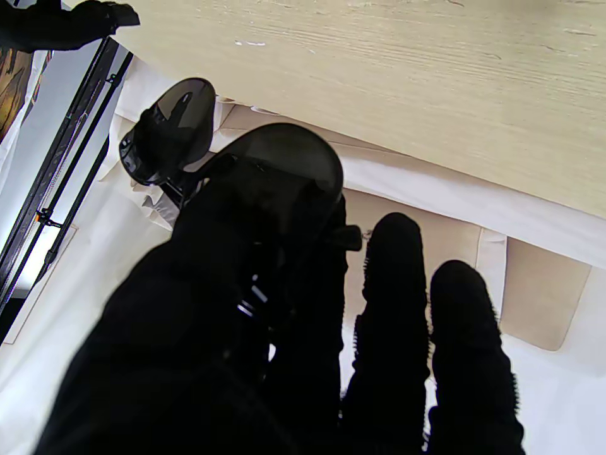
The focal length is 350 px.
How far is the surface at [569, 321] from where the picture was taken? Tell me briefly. About 0.395 metres from the camera.
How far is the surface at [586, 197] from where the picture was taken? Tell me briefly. About 0.391 metres from the camera.
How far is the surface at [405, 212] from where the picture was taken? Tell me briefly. About 0.538 metres from the camera.
